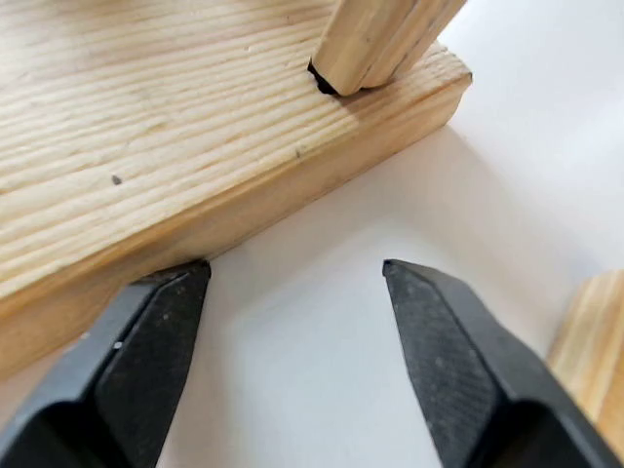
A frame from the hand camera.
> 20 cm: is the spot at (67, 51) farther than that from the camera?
no
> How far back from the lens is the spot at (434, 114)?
13.2 cm
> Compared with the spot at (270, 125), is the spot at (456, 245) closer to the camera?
no
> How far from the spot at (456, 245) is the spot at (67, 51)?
15.3 cm
